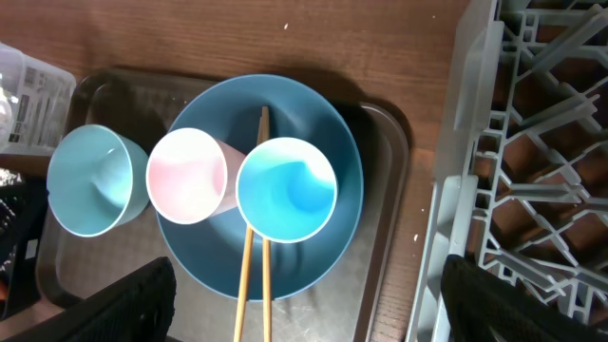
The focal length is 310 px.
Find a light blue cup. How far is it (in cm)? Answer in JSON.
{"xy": [96, 179], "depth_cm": 37.9}
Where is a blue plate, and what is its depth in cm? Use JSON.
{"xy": [222, 112], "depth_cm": 31.3}
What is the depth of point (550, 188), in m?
0.20
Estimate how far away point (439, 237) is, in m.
0.22
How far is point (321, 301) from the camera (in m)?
0.30
